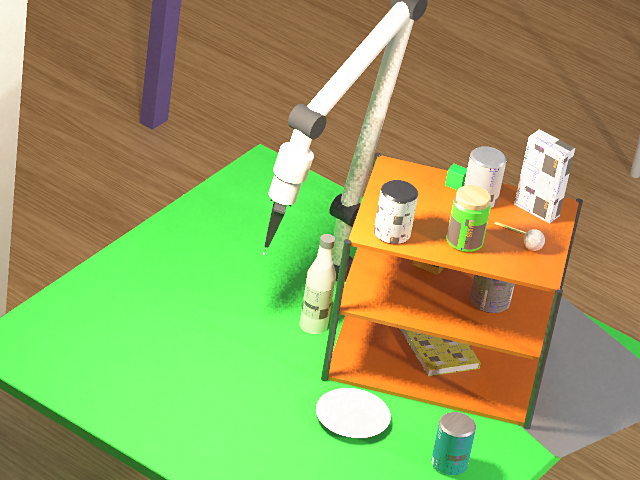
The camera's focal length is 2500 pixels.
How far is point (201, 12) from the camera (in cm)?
738.9
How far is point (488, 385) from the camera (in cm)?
519.3
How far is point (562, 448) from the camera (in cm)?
507.7
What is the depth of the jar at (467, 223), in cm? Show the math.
Real span ≈ 13.1 cm
Edge pixels: (462, 251), (475, 186)
Apparent span = √((475 − 462)² + (251 − 186)²) = 66 px
Depth = focal length × real span ÷ apparent span = 2500 × 13.1 ÷ 66 = 496.2 cm
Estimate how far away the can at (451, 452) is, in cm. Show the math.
Real span ≈ 12.4 cm
Edge pixels: (447, 474), (459, 413)
Apparent span = √((459 − 447)² + (474 − 413)²) = 62 px
Depth = focal length × real span ÷ apparent span = 2500 × 12.4 ÷ 62 = 500.0 cm
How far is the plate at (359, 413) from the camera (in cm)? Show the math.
Real span ≈ 15.0 cm
Edge pixels: (316, 413), (389, 413)
Apparent span = 389 − 316 = 73 px
Depth = focal length × real span ÷ apparent span = 2500 × 15.0 ÷ 73 = 513.7 cm
